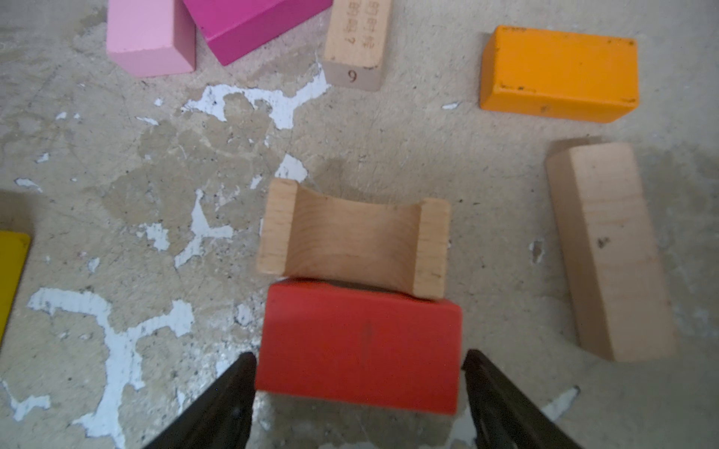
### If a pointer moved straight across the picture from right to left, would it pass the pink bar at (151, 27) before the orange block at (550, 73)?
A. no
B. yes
A

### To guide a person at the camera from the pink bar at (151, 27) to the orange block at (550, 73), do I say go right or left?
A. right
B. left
A

